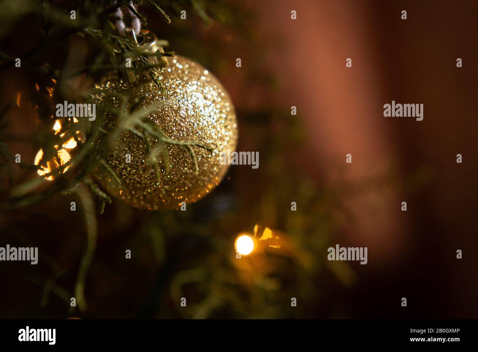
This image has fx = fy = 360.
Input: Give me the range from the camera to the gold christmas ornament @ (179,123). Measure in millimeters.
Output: 136 mm.
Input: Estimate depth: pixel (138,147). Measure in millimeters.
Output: Its depth is about 136 mm.
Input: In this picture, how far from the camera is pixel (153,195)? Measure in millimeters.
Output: 143 mm or so.
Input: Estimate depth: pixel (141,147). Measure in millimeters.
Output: It's roughly 135 mm from the lens.
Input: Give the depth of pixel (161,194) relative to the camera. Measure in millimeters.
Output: Around 142 mm.
